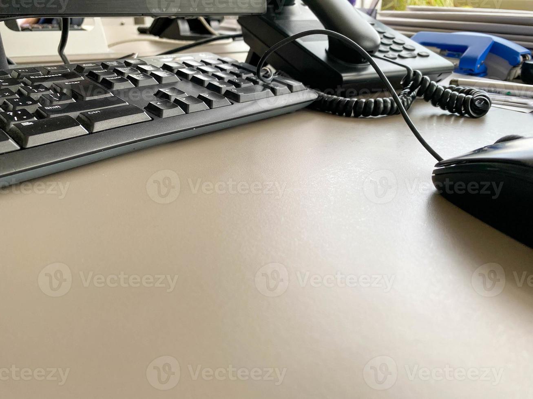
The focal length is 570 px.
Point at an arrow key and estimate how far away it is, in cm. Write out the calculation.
Pixel: (164, 108)
Opposite edges: (146, 106), (184, 112)
Size in pixels = sqrt((184 - 146)^2 + (112 - 106)^2) = 38 px
True size ≈ 1.7 cm
Distance = focal length * true size / size in pixels = 570 * 1.7 / 38 = 25.5 cm
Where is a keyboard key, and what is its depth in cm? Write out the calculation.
Pixel: (78, 107)
Opposite edges: (36, 112), (124, 101)
Size in pixels = sqrt((124 - 36)^2 + (112 - 101)^2) = 89 px
True size ≈ 3.7 cm
Distance = focal length * true size / size in pixels = 570 * 3.7 / 89 = 23.7 cm
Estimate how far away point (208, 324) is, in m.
0.167
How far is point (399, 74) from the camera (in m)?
0.365
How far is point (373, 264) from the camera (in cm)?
19.1
